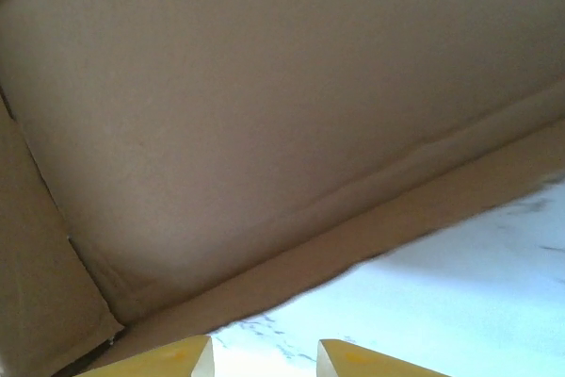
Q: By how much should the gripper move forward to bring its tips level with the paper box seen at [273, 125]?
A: 7.5 centimeters.
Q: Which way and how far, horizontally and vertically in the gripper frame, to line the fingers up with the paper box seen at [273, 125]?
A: 0.2 centimeters right, 4.2 centimeters up.
